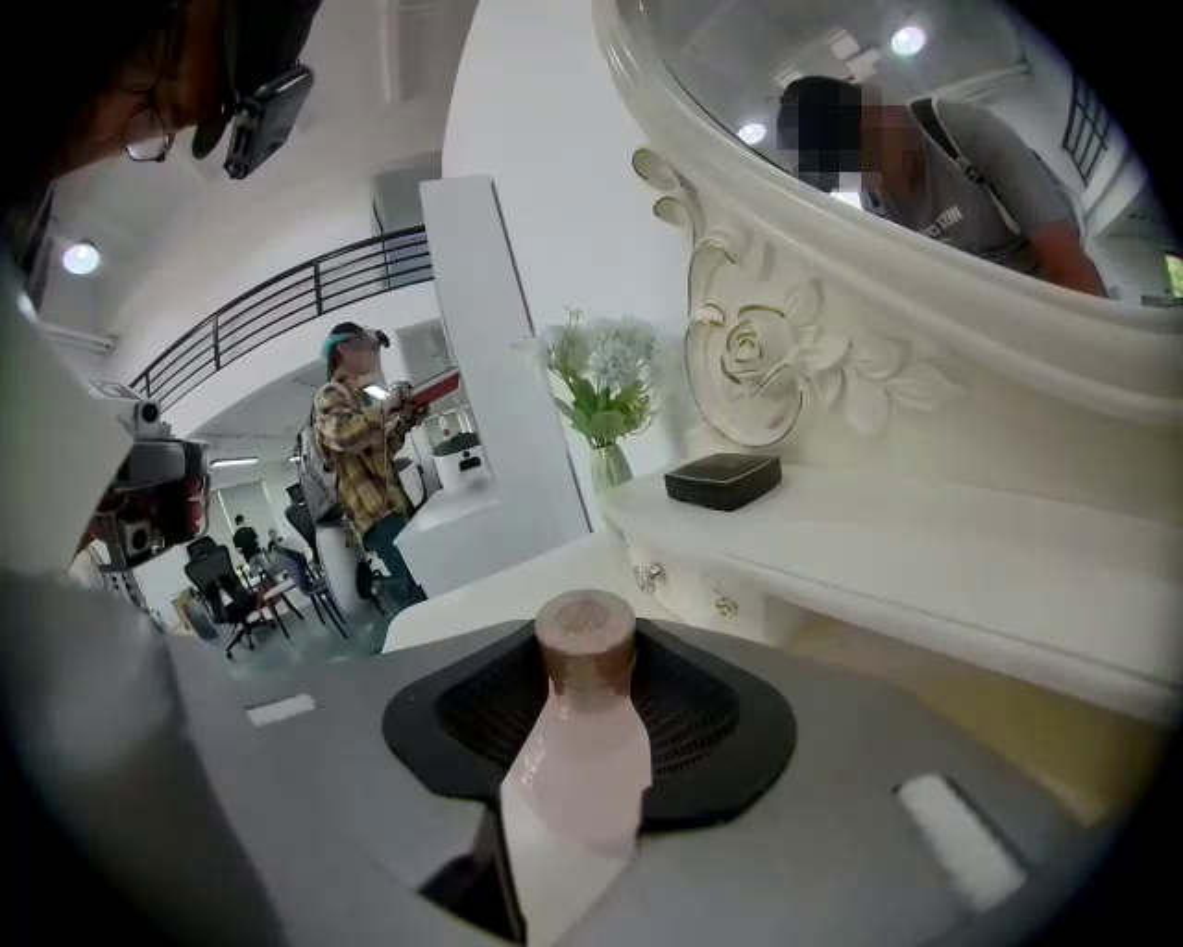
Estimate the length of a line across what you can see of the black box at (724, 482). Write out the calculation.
Real span: about 8.4 cm
Edges: (664, 482), (780, 482)
Apparent span = 780 - 664 = 116 px
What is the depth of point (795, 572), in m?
0.108
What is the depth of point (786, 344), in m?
0.152
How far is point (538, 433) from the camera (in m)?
0.883
